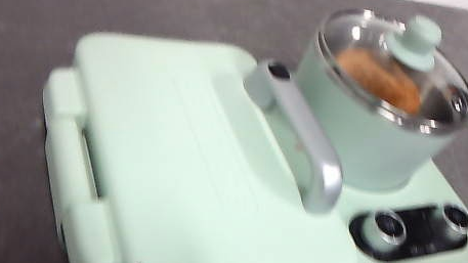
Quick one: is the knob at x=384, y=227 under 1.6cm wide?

no

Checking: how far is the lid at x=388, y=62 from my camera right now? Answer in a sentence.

From the viewpoint of this photo, the lid at x=388, y=62 is 40.9cm away.

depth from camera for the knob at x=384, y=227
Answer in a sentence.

The camera is separated from the knob at x=384, y=227 by 38.2cm.

